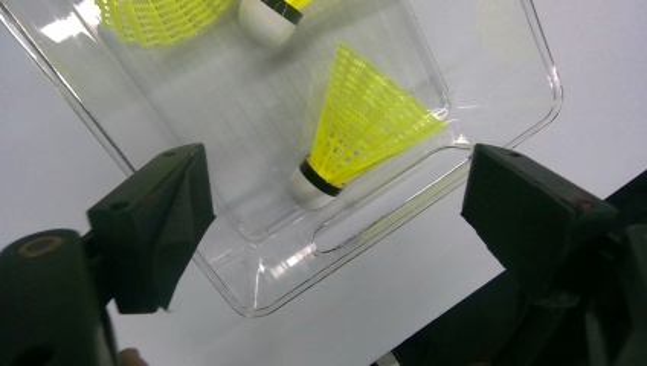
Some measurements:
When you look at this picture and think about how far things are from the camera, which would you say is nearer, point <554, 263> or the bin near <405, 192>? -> Point <554, 263>, by the look of it.
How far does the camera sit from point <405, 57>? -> Looks like 19.7 cm.
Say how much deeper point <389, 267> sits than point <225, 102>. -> 4.3 cm behind.
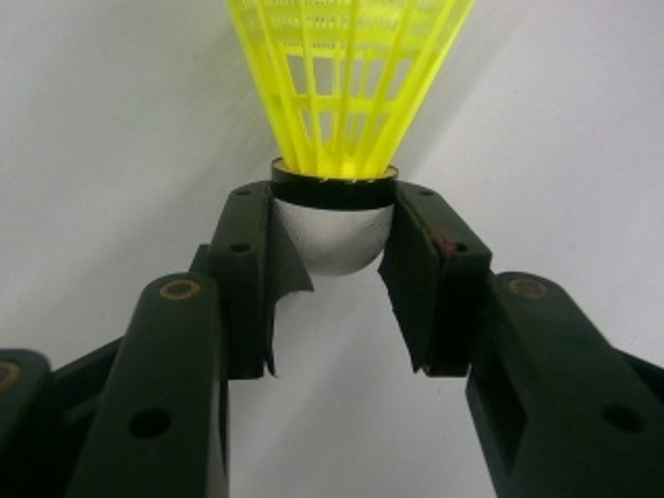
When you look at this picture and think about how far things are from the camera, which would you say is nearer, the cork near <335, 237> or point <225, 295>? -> Point <225, 295>, by the look of it.
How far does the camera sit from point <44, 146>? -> Looks like 11.2 cm.
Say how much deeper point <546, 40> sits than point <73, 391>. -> 8.3 cm behind.
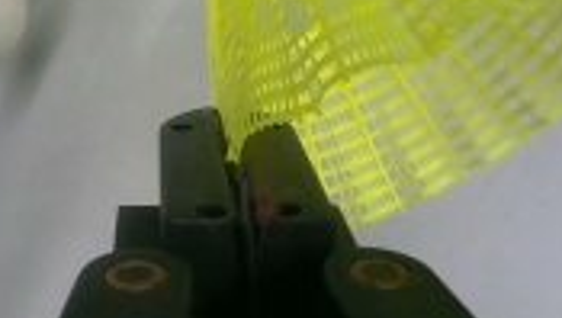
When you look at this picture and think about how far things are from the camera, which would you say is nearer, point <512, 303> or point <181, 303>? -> Point <181, 303>, by the look of it.
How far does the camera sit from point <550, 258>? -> Looks like 19.8 cm.
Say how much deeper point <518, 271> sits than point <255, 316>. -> 10.8 cm behind.
